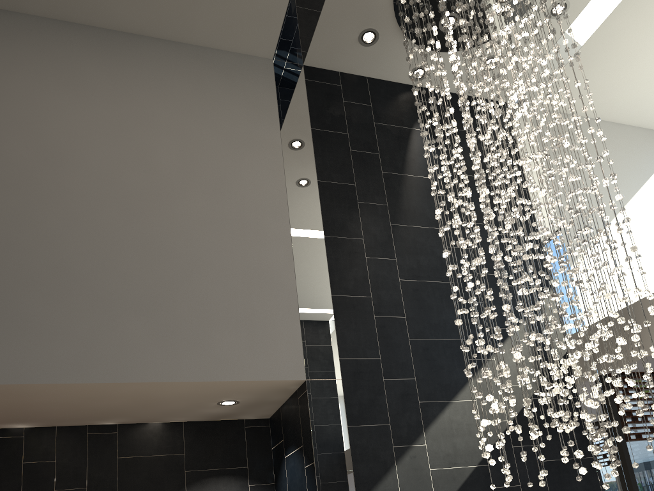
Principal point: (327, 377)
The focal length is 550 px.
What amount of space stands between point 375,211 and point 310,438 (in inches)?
86.7

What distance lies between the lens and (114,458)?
193 inches

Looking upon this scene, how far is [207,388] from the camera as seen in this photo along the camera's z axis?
166 inches

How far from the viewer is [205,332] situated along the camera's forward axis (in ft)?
13.6

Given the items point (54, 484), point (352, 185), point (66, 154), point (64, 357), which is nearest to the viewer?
point (64, 357)

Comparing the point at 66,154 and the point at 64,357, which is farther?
the point at 66,154

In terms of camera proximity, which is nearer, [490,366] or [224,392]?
[224,392]

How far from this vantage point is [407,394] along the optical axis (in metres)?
4.54

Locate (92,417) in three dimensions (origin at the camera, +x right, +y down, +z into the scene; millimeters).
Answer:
(-1991, 339, 4685)

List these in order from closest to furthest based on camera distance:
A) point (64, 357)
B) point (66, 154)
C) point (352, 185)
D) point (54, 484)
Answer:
point (64, 357), point (66, 154), point (54, 484), point (352, 185)

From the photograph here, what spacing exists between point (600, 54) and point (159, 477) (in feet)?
19.6

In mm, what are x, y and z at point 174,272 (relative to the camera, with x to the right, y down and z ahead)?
(-1166, -810, 4216)

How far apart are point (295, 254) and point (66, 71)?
2.34 m

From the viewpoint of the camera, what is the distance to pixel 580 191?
3775mm

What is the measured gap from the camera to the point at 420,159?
5374mm

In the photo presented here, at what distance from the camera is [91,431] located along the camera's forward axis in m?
4.90

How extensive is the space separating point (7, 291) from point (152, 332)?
3.24 feet

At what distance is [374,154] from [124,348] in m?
2.97

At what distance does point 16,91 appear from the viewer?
4246 mm

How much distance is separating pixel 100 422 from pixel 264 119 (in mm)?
3063

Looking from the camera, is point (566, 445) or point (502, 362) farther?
point (566, 445)

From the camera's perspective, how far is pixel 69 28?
456 cm

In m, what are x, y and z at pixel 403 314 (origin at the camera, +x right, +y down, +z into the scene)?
(0.67, -0.55, 4.77)
